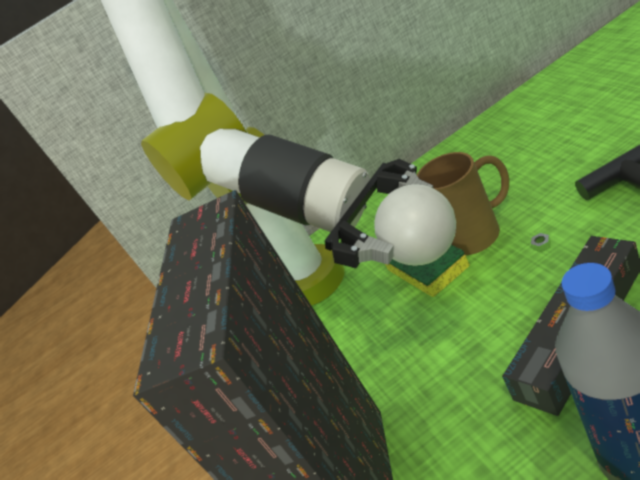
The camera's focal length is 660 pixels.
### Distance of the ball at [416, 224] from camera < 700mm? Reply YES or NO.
YES

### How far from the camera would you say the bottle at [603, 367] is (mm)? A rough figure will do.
Its depth is about 429mm.

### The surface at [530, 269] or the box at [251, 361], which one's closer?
That would be the box at [251, 361].

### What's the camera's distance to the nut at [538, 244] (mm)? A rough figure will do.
745mm.

